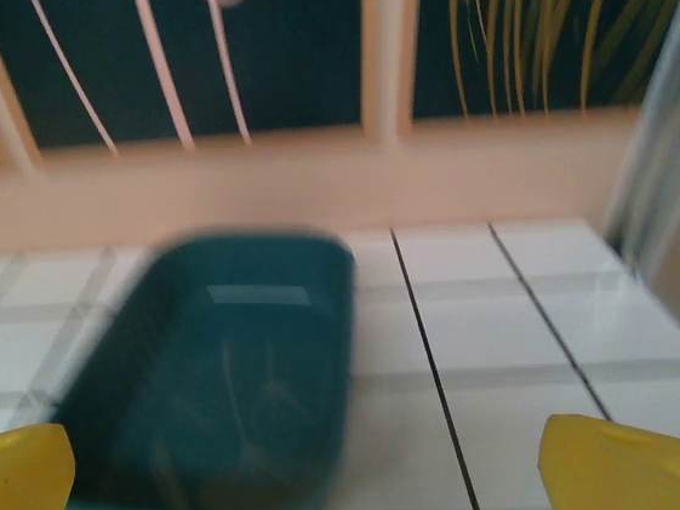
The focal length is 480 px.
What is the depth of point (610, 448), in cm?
7.3
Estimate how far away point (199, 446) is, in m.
0.305
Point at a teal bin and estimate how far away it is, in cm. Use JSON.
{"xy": [201, 414], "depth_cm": 32.5}
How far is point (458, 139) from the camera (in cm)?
44.4
